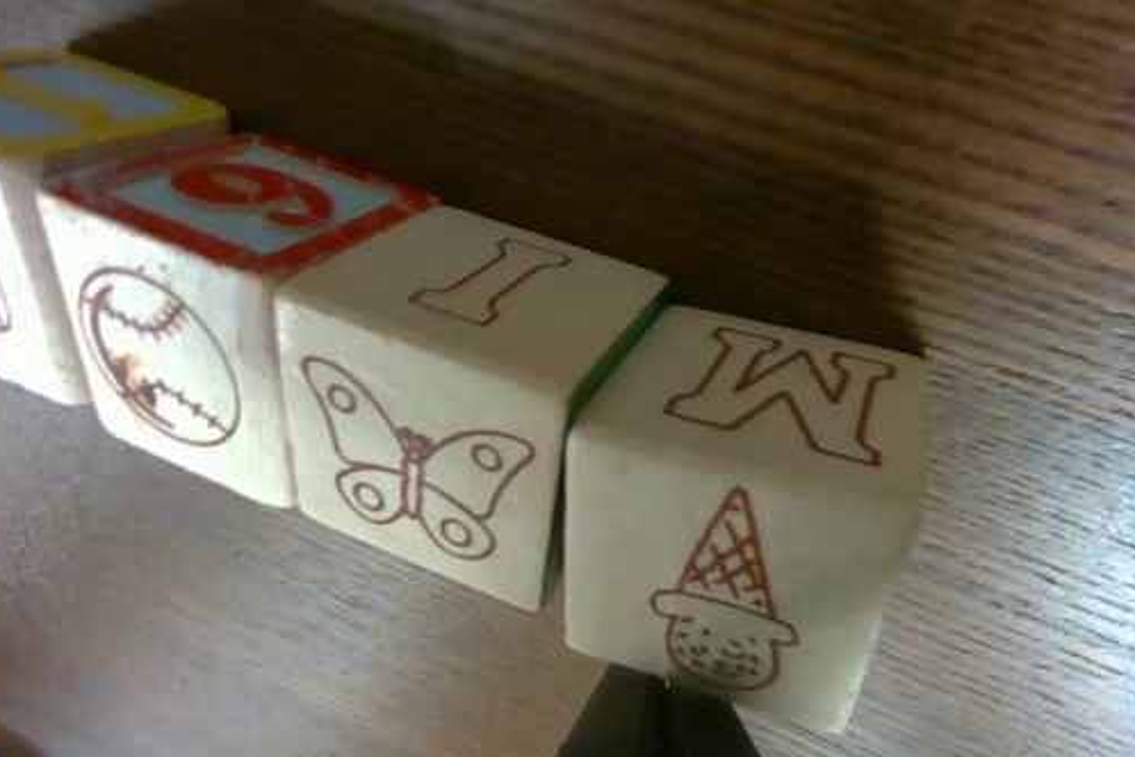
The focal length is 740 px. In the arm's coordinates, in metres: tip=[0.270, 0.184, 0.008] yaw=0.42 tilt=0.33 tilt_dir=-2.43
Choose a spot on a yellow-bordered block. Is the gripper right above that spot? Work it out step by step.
Yellow-bordered block: at (42, 112)
Spot straight below the gripper: (696, 580)
Error right in the image ≈ -0.070 m
Error up in the image ≈ 0.065 m
Image right, in the arm's axes = (cos(yaw), sin(yaw)) = (cos(0.42), sin(0.42)) = (0.913, 0.408)
Image up, in the arm's axes = (-sin(yaw), cos(yaw)) = (-0.408, 0.913)
Move = error right × image right + error up × image up = -0.070 × (0.913, 0.408) + 0.065 × (-0.408, 0.913) = (-0.090, 0.031) m
Target = tip + move = (0.270, 0.184) + (-0.090, 0.031) = (0.180, 0.215) m
Distance to move = √((-0.090)² + 0.031²) = 0.095 m
Lined up (within 0.02 m)? 0.095 ≥ 0.02, so no
